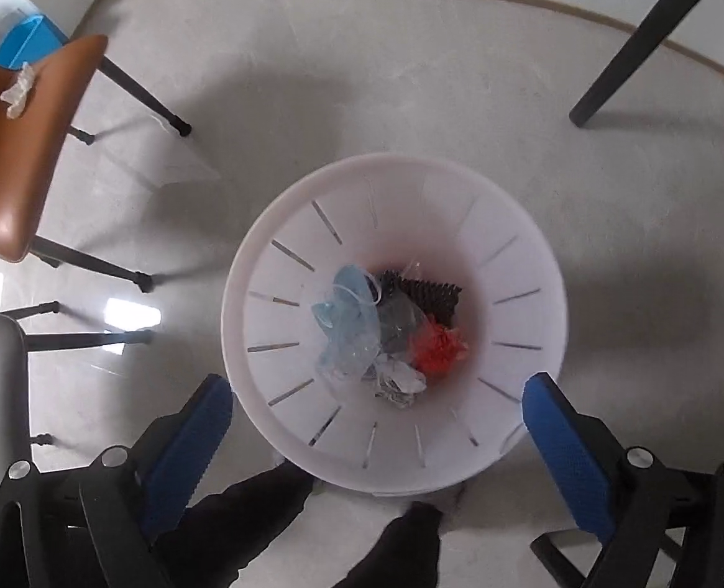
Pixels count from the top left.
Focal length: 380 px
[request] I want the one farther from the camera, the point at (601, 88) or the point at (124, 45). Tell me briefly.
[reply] My answer is the point at (124, 45).
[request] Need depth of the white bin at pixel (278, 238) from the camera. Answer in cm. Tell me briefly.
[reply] 35.2 centimeters.
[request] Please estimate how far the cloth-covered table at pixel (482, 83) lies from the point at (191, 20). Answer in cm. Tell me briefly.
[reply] No cloth-covered table in view, so I can't say.
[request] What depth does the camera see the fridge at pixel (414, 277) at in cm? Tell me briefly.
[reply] I'd need a view that shows the fridge, and this one doesn't.
